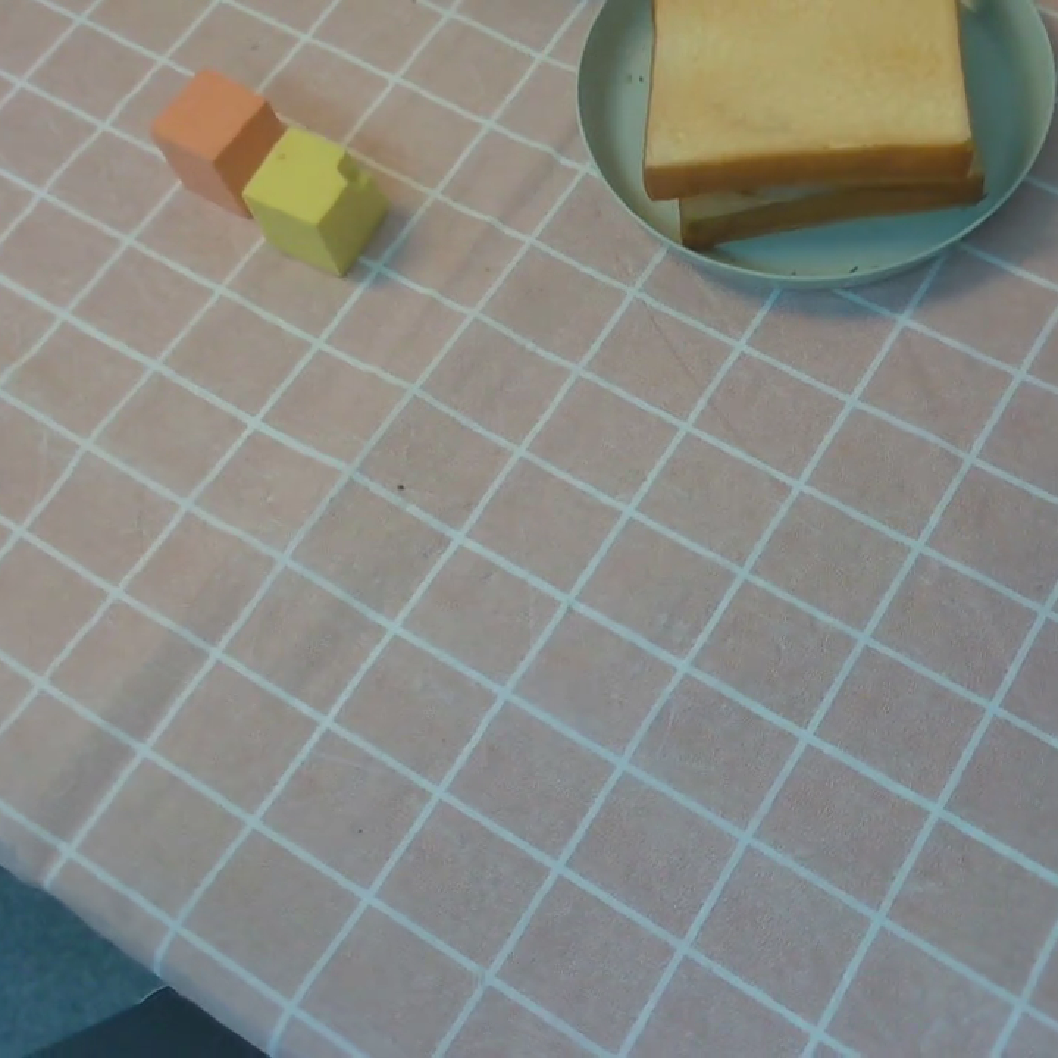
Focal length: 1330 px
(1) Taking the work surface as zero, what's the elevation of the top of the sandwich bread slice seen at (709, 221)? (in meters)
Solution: 0.021
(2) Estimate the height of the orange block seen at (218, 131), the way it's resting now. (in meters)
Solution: 0.044
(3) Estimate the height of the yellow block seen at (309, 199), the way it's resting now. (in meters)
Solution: 0.038
